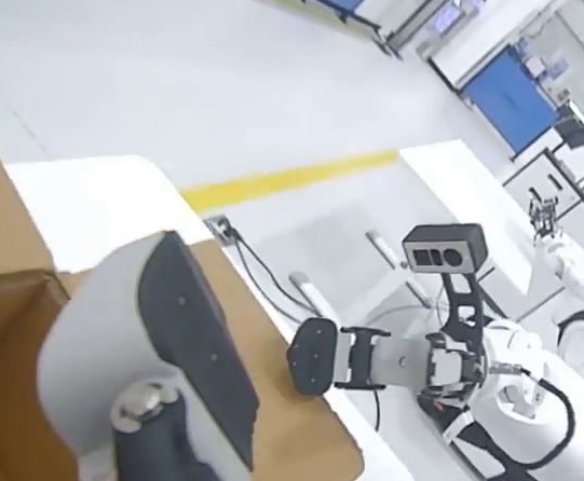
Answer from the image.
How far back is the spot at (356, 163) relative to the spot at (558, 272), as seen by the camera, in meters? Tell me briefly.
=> Around 1.53 metres, I think.
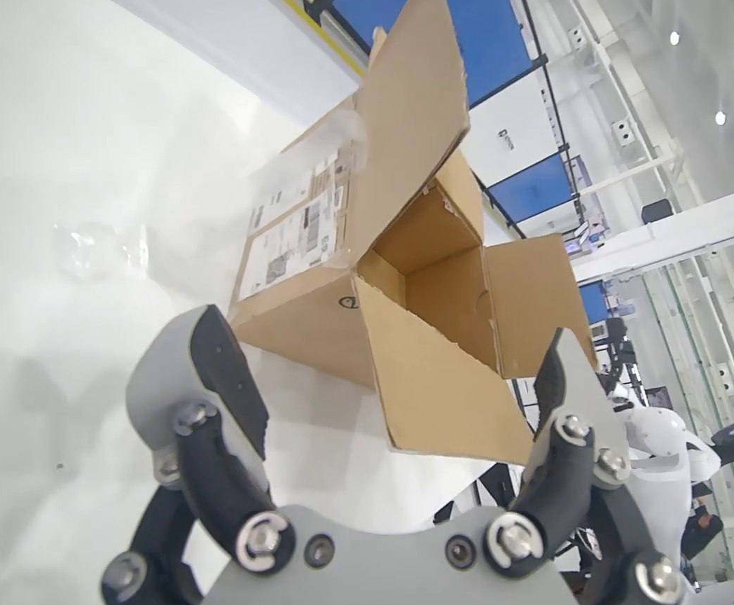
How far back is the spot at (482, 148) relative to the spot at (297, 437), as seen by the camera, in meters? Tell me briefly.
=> Around 3.23 metres, I think.
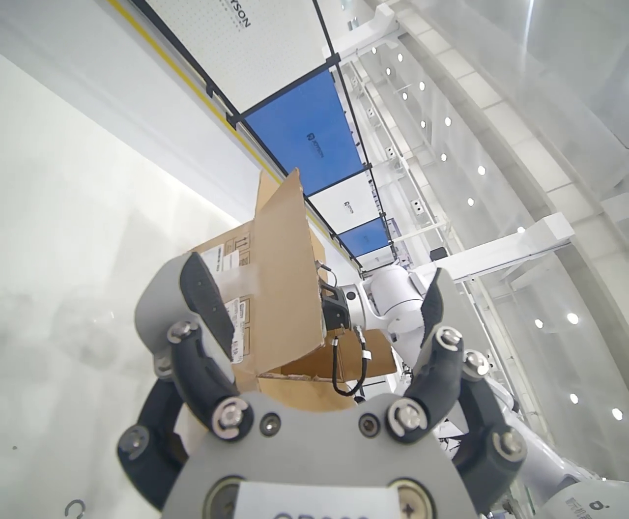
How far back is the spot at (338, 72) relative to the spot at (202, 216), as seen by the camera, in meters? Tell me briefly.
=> Around 1.70 metres, I think.
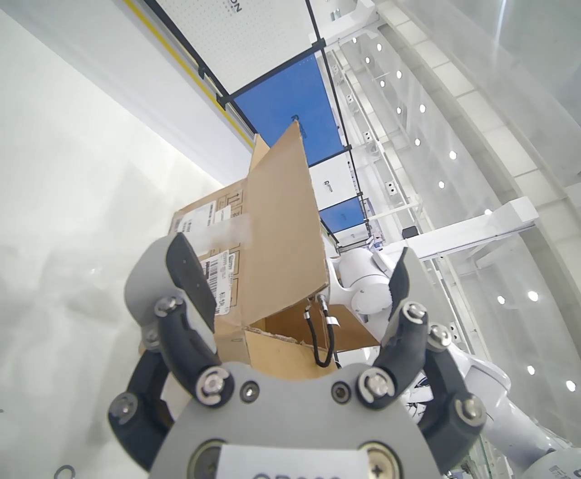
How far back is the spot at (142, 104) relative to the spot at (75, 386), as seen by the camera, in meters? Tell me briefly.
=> Around 1.08 metres, I think.
